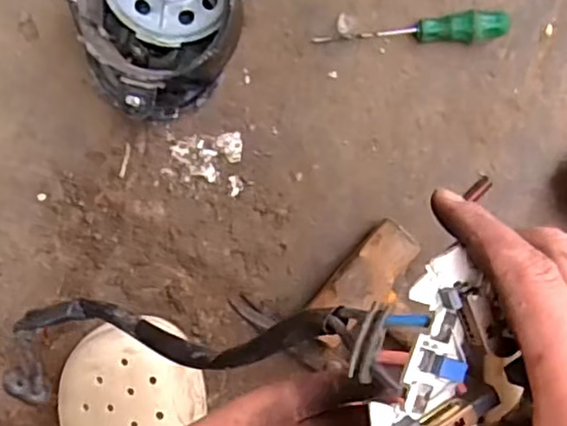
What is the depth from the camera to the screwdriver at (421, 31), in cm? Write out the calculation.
Edge pixels: (314, 37), (503, 36)
True span across the view: about 14.3 cm
Span in the image = sqrt((503 - 314)^2 + (37 - 36)^2) = 189 px
Focal length: about 650 px
Distance from the camera = focal length * true span / span in the image = 650 * 14.3 / 189 = 49.2 cm
